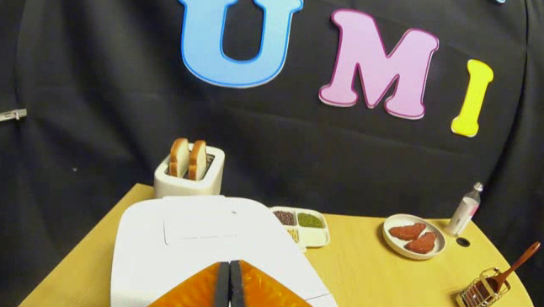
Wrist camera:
Between pixel (389, 286) and pixel (227, 8), the one lying at greater depth is pixel (227, 8).
A string stretched from pixel (144, 40) to pixel (227, 8) would measure 24.9 centimetres.
Pixel (151, 76) has a depth from the camera of 65.1 centimetres.
Seen from the camera, pixel (276, 12) lies at a depth of 61.3 centimetres.
From the viewpoint of this photo, pixel (173, 92) is 67.9 centimetres away.
From the lens, pixel (36, 35) is about 49.1 centimetres away.
